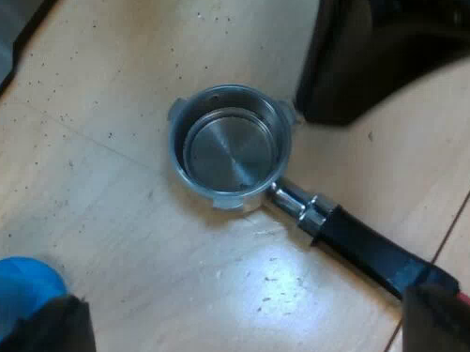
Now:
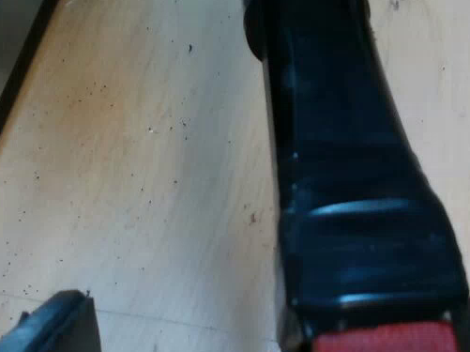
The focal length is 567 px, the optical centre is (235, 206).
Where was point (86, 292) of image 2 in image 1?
[109, 135]
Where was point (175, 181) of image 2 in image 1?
[206, 67]
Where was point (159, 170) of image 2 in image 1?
[195, 52]
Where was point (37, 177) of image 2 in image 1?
[93, 26]
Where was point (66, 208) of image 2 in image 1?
[110, 61]
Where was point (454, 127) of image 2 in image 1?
[453, 94]
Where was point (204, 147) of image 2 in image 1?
[238, 45]
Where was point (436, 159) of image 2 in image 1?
[427, 116]
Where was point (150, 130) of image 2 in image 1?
[199, 14]
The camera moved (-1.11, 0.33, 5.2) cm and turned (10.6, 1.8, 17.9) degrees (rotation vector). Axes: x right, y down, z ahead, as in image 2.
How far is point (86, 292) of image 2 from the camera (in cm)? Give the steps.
Match in image 1: (109, 135)
Lens distortion: small
Corrected for the turn = (109, 135) rotated by (-10.6, -1.8, -17.9) degrees = (91, 284)
Disparity in y = 284 - 292 = -8 px, too small to triangulate
Depth: about 25.2 cm
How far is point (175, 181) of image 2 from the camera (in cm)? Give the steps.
Match in image 1: (206, 67)
Lens distortion: small
Corrected for the turn = (206, 67) rotated by (-10.6, -1.8, -17.9) degrees = (165, 191)
Disparity in x = 165 - 175 = -10 px
Pixels from centre = 165 - 235 = -70 px
Depth = (focal length * move right - pixels from centre * move ahead) / disparity = (567 * (-1.11) - (-70) * 5.2) / (-10) = (-629.37 - (-364)) / (-10) = -265.37 / (-10) = 26.5 cm
